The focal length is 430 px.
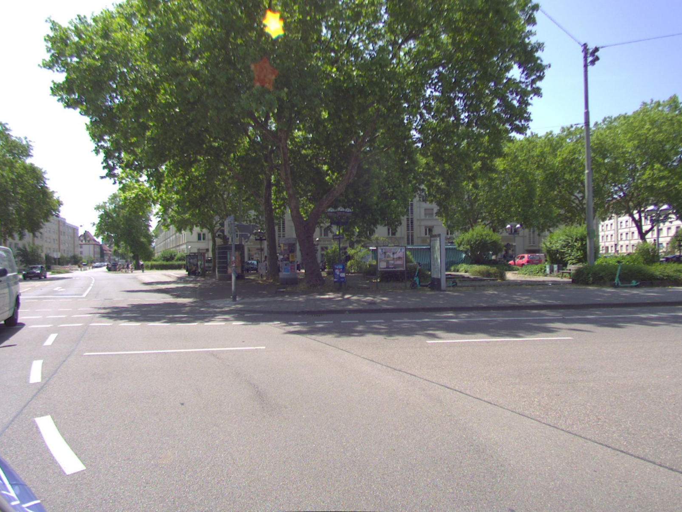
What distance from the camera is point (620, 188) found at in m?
57.4

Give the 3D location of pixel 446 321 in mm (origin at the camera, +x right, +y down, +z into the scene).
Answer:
(2940, 1774, 11906)

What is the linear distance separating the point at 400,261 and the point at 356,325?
9537mm

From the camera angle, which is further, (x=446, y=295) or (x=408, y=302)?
(x=446, y=295)

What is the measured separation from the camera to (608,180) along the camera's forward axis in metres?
55.1

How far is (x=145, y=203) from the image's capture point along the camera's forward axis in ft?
124

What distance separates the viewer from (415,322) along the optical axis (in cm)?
1166

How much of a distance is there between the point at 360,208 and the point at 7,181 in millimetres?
39947

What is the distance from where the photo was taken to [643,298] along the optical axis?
16.3 m

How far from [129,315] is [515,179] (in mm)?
42178

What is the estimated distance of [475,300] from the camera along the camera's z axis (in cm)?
1603

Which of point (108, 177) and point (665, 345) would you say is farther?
point (108, 177)

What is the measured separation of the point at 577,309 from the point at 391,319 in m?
6.35

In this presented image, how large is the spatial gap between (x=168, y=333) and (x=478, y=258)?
1258 inches

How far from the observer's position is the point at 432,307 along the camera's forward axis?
1424 centimetres

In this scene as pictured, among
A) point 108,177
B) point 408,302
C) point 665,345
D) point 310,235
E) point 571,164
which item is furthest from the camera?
point 571,164

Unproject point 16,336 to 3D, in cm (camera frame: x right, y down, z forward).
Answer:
(-702, 170, 909)

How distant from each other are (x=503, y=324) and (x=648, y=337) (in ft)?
10.3

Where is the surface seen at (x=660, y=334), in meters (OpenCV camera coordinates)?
(6.82, 1.63, 9.22)

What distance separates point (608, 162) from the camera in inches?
2004

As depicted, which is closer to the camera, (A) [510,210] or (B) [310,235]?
(B) [310,235]

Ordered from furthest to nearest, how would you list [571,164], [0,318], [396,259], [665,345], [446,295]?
[571,164] → [396,259] → [446,295] → [0,318] → [665,345]

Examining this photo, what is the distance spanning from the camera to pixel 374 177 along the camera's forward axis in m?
30.1
